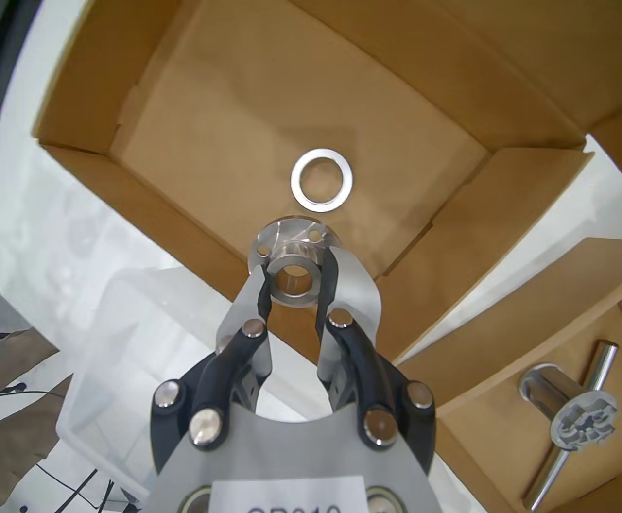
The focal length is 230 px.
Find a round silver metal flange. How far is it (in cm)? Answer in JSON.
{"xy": [316, 154], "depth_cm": 19.3}
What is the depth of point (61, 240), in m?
0.268
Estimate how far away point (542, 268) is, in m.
0.191
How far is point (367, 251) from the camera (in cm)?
22.0
